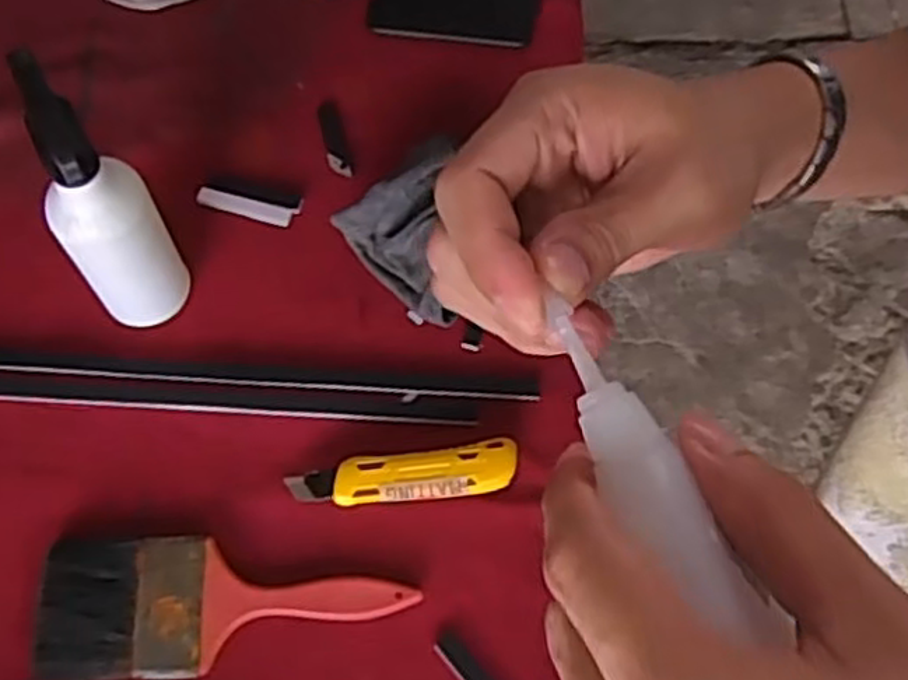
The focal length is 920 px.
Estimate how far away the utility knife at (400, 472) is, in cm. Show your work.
Edges: (291, 493), (518, 462)
True span across the view ≈ 16.0 cm
Span in the image = √((518 − 291)² + (493 − 462)²) = 229 px
Depth = focal length × true span / span in the image = 920 × 16.0 / 229 = 64.3 cm
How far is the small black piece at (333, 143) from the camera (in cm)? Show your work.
Edges: (325, 100), (347, 177)
True span across the view ≈ 6.9 cm
Span in the image = √((347 − 325)² + (177 − 100)²) = 80 px
Depth = focal length × true span / span in the image = 920 × 6.9 / 80 = 79.3 cm
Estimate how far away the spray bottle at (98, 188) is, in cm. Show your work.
Edges: (18, 49), (157, 326)
True span across the view ≈ 21.4 cm
Span in the image = √((157 − 18)² + (326 − 49)²) = 310 px
Depth = focal length × true span / span in the image = 920 × 21.4 / 310 = 63.5 cm
